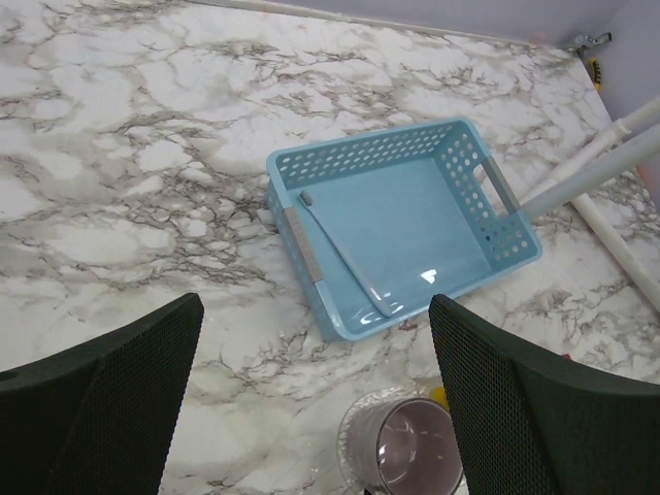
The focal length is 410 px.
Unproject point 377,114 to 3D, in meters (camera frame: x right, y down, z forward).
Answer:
(0.066, -0.205, 0.601)

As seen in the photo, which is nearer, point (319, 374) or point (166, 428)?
point (166, 428)

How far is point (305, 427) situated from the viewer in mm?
414

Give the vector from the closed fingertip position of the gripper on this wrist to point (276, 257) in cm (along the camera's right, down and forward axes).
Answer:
(-5.9, -1.3, 32.1)

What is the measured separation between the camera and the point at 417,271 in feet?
1.711

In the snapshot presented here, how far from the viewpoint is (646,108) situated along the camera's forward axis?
68.2 centimetres

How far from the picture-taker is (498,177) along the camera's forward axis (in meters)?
0.514

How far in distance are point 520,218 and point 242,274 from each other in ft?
1.132

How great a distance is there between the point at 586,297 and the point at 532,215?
200 mm

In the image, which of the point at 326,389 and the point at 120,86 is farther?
the point at 120,86

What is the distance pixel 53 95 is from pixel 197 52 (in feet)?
0.603

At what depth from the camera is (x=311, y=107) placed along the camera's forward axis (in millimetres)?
566

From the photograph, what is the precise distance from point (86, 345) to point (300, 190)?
42.2 centimetres

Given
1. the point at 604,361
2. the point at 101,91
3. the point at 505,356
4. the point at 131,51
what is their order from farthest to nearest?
the point at 604,361, the point at 131,51, the point at 101,91, the point at 505,356

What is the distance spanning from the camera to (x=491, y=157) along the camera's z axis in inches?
20.63

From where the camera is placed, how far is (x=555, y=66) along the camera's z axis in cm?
80.7

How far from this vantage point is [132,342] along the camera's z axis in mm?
99

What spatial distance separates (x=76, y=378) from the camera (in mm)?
78

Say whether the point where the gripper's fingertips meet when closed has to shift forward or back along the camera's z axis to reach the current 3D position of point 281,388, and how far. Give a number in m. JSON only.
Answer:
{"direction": "forward", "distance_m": 0.271}

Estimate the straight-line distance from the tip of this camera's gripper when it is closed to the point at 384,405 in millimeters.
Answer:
274

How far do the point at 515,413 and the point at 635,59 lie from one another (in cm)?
98.9

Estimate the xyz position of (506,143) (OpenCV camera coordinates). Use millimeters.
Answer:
(290, -182, 671)

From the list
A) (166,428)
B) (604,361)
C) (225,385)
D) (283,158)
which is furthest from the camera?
(604,361)

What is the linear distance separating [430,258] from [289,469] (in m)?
0.303

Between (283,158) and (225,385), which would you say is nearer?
(225,385)

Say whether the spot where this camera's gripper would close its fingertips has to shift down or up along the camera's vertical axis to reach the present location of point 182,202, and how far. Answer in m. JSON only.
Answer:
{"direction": "up", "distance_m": 0.075}

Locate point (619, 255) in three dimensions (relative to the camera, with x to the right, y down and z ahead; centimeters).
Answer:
(45.5, 0.4, 63.7)
